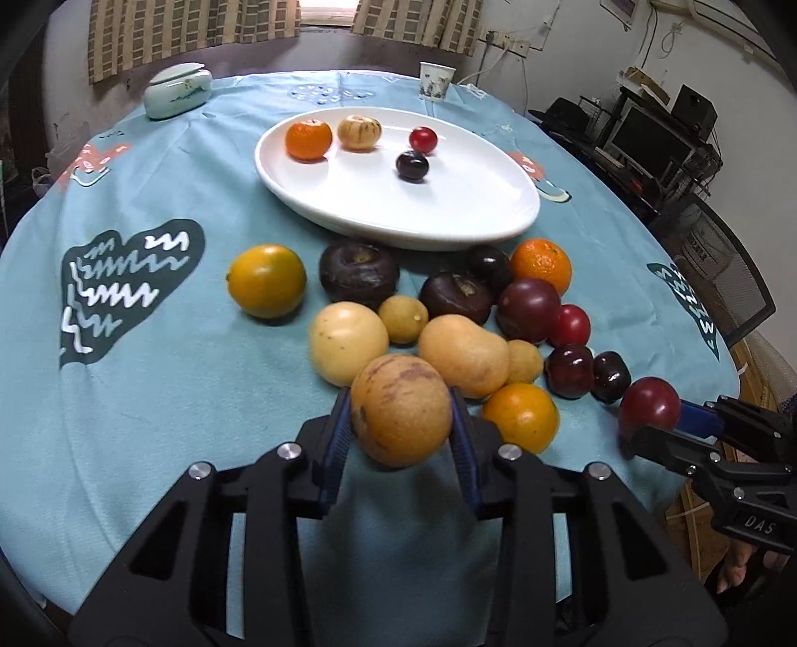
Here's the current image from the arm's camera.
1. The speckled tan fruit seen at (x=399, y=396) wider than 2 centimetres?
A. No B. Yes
B. Yes
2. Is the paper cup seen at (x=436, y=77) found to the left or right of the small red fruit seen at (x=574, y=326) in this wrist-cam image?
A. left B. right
A. left
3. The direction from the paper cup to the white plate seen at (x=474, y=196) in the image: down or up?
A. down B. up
A. down
